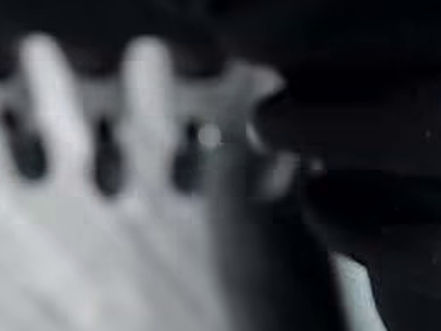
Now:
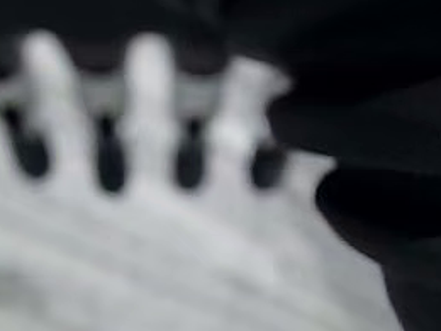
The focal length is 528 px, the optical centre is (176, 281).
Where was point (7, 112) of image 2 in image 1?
on the gripper
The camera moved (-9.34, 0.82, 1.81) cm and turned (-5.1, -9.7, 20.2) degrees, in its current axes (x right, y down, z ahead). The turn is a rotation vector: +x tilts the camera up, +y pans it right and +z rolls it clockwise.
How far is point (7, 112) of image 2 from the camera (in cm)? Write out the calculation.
Match in image 1: it moves with the camera, so can't triangulate
Depth by eye: about 13.4 cm
